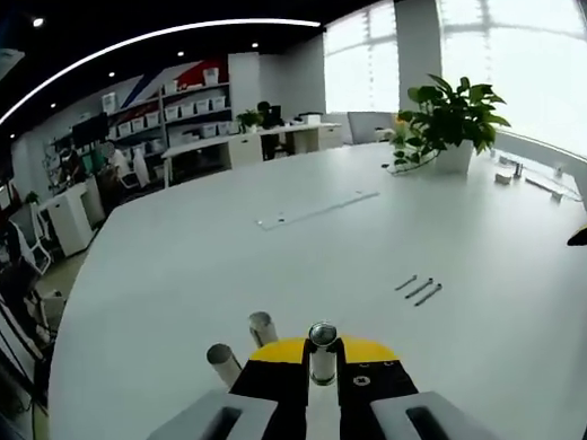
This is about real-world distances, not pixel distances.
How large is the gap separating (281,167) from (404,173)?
441 mm

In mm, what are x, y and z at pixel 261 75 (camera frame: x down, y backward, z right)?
(-3414, -4875, -838)

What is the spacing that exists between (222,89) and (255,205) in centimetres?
515.2

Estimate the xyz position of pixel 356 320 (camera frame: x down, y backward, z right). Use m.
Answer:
(0.107, -0.232, 0.065)

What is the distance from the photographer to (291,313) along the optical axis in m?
0.254

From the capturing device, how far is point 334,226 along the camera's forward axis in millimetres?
426

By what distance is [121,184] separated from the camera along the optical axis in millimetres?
3112

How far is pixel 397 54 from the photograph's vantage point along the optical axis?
90.72 inches

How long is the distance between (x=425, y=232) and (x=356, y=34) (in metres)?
3.941

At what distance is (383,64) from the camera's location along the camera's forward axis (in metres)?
2.666

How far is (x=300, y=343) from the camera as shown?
9.8 cm

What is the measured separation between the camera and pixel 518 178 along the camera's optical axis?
0.653 metres

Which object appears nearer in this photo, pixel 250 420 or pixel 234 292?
pixel 250 420

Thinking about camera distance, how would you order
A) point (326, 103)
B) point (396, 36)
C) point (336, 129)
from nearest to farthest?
point (396, 36) < point (336, 129) < point (326, 103)

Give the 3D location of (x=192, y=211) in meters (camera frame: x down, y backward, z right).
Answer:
(-0.024, -0.578, -0.261)

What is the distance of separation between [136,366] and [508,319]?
43.2cm

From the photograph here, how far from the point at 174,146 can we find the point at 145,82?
1855 millimetres

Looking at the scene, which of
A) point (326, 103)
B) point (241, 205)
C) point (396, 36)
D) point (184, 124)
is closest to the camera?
point (241, 205)

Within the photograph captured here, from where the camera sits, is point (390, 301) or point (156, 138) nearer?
point (390, 301)

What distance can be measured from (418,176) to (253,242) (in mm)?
556

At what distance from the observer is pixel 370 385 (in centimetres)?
6.3

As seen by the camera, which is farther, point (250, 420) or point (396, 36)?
point (396, 36)

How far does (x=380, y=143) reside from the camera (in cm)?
128.8
